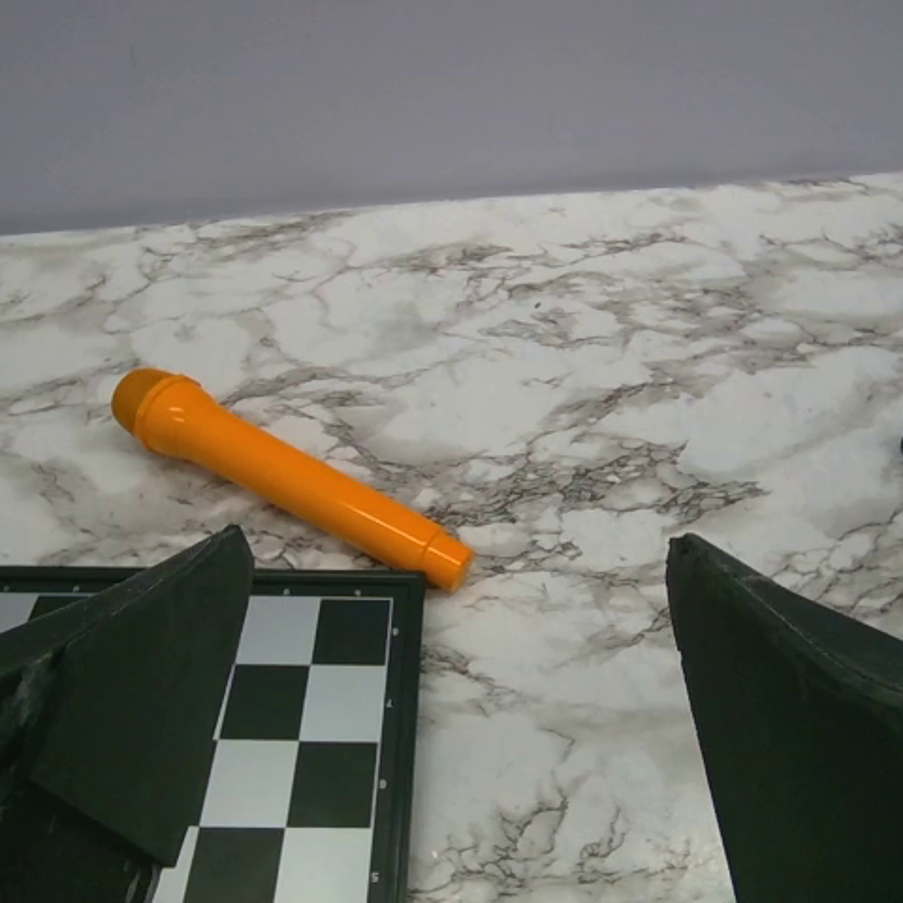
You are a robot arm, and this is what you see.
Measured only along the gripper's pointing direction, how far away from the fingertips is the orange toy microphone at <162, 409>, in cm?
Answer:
~20.7 centimetres
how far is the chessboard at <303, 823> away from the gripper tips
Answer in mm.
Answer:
~214 millimetres
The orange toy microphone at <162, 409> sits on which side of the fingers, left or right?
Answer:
Left
